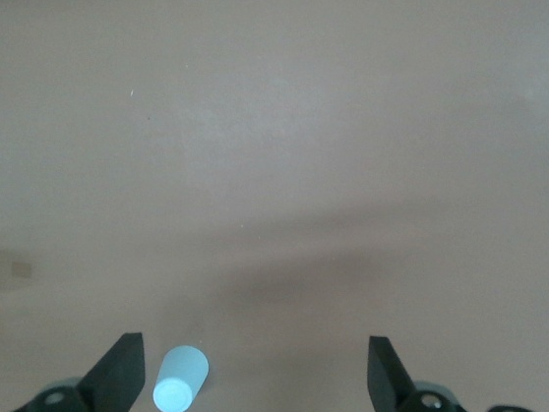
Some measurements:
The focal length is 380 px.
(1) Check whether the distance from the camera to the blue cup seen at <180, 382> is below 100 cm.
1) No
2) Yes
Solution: 2
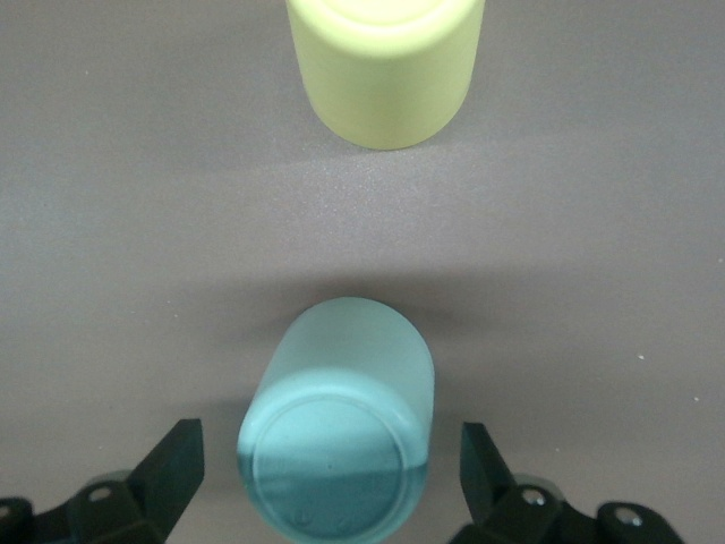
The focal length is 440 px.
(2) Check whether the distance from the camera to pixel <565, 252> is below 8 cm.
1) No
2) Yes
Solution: 1
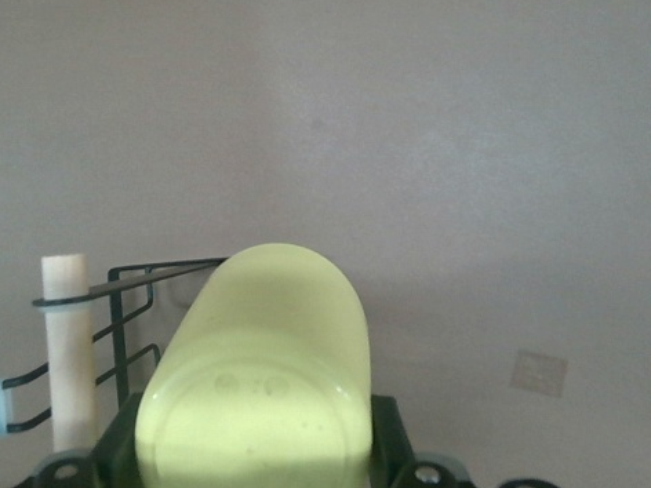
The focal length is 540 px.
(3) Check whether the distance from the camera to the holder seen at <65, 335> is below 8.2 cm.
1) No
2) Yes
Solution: 1
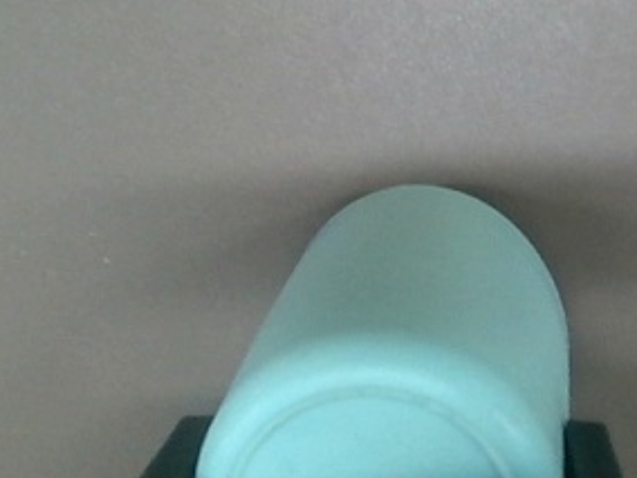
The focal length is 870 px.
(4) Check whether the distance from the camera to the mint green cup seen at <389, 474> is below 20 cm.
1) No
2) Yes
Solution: 2
